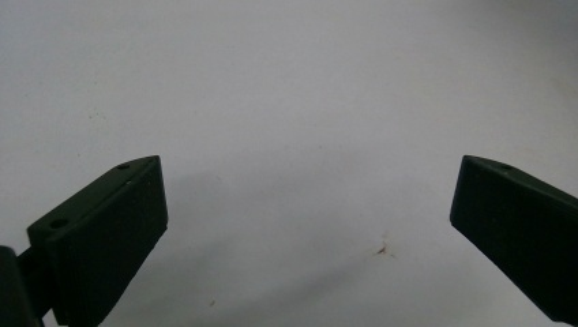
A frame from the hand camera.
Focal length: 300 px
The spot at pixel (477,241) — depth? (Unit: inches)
3.3
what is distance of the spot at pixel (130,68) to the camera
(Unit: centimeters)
15.7
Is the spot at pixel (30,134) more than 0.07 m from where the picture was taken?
yes
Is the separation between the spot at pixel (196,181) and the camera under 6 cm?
no
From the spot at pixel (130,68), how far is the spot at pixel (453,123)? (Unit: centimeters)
18.6
